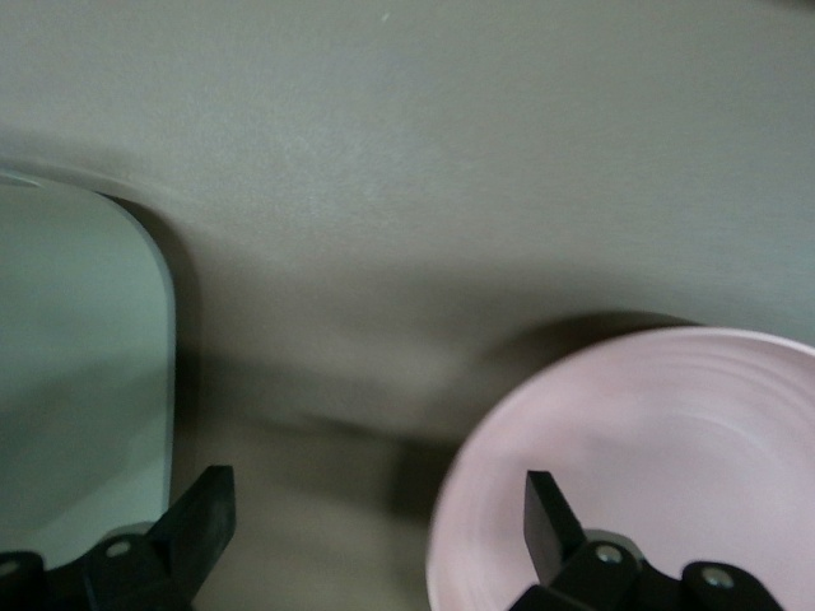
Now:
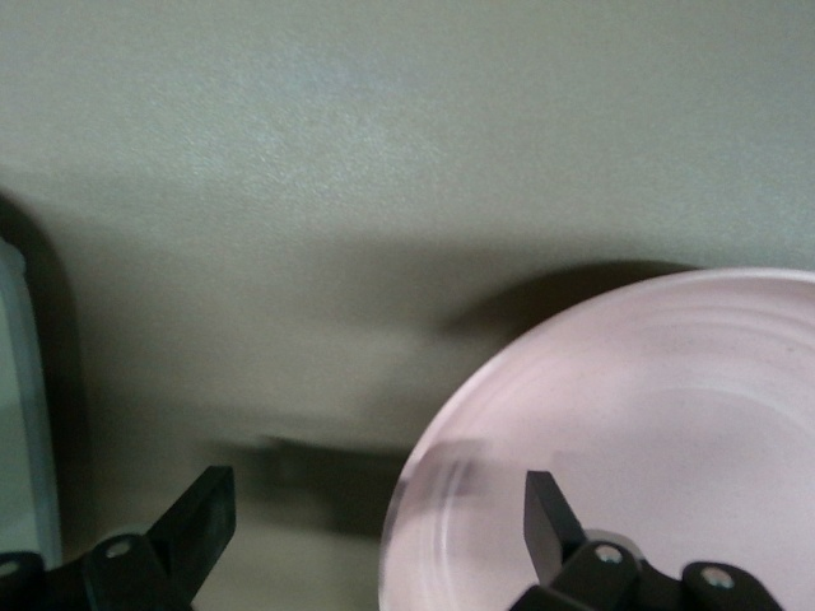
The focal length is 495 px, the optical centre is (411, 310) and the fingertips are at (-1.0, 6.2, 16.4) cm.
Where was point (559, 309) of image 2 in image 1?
[580, 346]
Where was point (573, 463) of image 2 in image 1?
[586, 469]
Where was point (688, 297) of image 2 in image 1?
[685, 345]
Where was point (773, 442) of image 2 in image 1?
[749, 464]
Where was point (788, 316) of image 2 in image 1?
[762, 366]
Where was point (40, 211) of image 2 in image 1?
[185, 230]
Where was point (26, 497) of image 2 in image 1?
[160, 449]
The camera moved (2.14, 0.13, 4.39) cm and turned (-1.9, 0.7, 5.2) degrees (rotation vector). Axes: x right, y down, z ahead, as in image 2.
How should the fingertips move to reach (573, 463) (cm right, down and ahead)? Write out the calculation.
Match in image 1: (586, 469)
Lens distortion: small
Corrected for the turn = (586, 469) rotated by (1.9, -0.7, -5.2) degrees = (590, 435)
Parallax in y = 435 − 463 = -28 px
Pixels from centre = 435 − 310 = 125 px
Depth = (focal length × move down − pixels from centre × move ahead) ÷ parallax = (495 × 0.13 − 125 × 4.39) ÷ (-28) = (64.35 − 548.75) ÷ (-28) = -484.4 ÷ (-28) = 17.3 cm
Right of the camera = (x − centre x) × depth ÷ focal length = (573 − 411) × 17.3 ÷ 495 = 5.7 cm
Down from the camera = (y − centre y) × depth ÷ focal length = (463 − 310) × 17.3 ÷ 495 = 5.3 cm
From the fingertips = (right, down, depth) − fingertips = (5.7, 5.3, 17.3) − (-1.0, 6.2, 16.4) = (6.7, -0.9, 0.9) cm
Would closing now pinch that exact spot? no
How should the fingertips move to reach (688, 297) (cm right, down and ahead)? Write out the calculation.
Match in image 1: (685, 345)
Lens distortion: small, but the point shifts too little to triangulate reliably
Depth ≈ 14.6 cm
Right of the camera = (x − centre x) × depth ÷ focal length = (688 − 411) × 14.6 ÷ 495 = 8.2 cm
Down from the camera = (y − centre y) × depth ÷ focal length = (297 − 310) × 14.6 ÷ 495 = -0.4 cm
From the fingertips = (right, down, depth) − fingertips = (8.2, -0.4, 14.6) − (-1.0, 6.2, 16.4) = (9.2, -6.6, -1.8) cm
Would closing now pinch that exact spot? no
